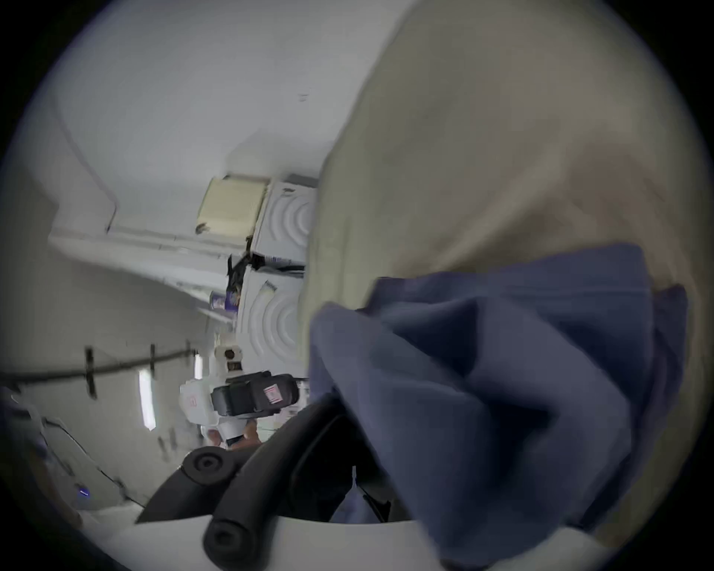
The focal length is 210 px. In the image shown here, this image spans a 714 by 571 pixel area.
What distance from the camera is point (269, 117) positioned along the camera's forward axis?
2.800 ft

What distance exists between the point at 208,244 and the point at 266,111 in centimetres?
151.6

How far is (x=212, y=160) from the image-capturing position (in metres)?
1.095

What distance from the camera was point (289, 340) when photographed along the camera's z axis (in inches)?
43.07

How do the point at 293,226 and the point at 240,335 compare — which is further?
the point at 293,226

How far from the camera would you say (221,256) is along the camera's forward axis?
1.830 metres

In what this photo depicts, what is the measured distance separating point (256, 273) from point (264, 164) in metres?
0.782

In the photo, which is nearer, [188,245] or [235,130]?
[235,130]

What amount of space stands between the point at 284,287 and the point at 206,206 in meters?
0.868

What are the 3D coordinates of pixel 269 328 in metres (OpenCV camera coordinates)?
(-0.474, 0.228, 1.072)

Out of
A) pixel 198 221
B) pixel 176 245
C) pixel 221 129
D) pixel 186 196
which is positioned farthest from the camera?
pixel 176 245

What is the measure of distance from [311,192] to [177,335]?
434.9cm

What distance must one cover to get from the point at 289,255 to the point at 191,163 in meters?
1.098

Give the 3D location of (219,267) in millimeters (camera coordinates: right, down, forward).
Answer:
(-1365, -188, 1805)

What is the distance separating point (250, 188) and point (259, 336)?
1059mm

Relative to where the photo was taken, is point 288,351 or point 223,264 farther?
point 223,264

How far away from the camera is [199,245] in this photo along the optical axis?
1.756m

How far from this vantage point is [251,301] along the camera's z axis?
1068 millimetres

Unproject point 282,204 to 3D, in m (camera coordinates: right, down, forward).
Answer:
(-0.486, -0.528, 1.252)

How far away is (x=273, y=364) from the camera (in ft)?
3.385

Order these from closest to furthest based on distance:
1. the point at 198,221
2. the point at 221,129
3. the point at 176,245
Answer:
the point at 221,129 < the point at 198,221 < the point at 176,245

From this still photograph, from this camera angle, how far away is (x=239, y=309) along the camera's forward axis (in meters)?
1.034

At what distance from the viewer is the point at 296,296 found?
1162 mm
